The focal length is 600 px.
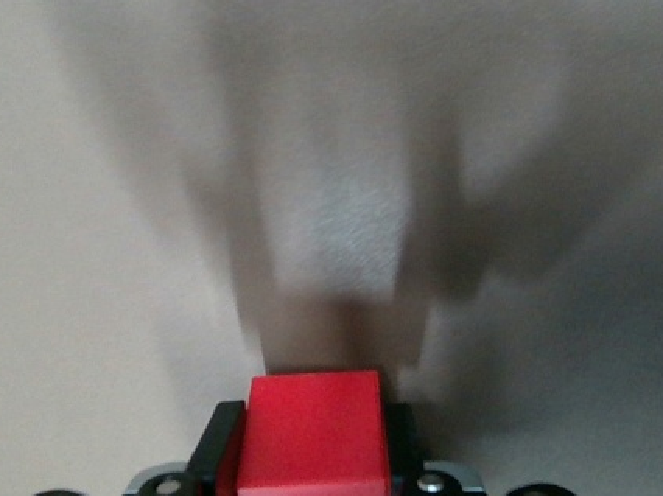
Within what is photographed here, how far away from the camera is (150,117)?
5.79 inches

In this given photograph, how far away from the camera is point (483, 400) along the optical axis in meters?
0.176

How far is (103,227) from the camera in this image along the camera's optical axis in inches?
6.46

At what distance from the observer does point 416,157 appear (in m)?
0.144

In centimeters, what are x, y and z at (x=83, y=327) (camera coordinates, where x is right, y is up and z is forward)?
(-7.3, -2.3, 18.2)

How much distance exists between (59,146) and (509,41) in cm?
11.3

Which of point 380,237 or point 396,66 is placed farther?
point 380,237

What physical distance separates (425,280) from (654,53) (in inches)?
2.99

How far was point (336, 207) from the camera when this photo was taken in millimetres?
153

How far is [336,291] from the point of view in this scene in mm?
165

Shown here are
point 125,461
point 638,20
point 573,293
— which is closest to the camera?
point 638,20

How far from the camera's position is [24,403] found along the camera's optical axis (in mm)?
201

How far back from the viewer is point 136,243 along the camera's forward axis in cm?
16.6

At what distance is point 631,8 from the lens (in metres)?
0.122

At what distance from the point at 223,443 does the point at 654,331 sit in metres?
0.114

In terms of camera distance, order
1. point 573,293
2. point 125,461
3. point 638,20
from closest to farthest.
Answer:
point 638,20 → point 573,293 → point 125,461

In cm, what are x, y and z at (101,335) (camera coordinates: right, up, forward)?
(-6.8, -2.6, 18.3)

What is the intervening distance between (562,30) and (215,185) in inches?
3.54

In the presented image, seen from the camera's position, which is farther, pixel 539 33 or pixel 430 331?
pixel 430 331

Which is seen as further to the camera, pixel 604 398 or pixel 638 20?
pixel 604 398

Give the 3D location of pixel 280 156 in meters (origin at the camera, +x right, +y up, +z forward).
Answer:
(-0.012, 0.023, 0.148)

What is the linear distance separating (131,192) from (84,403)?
0.262ft

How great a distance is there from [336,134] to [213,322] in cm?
6.8
